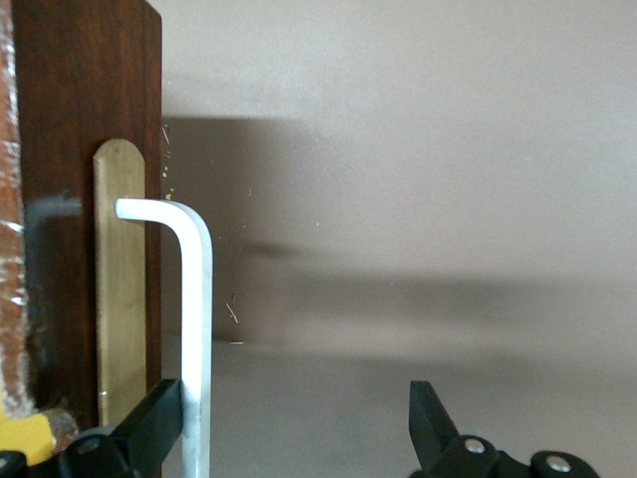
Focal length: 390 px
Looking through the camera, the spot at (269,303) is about 29cm away.
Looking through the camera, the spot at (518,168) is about 26cm away.
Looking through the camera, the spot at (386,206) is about 28cm away.
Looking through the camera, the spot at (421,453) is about 13cm away.
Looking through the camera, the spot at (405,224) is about 28cm away.
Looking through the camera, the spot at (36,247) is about 12cm away.
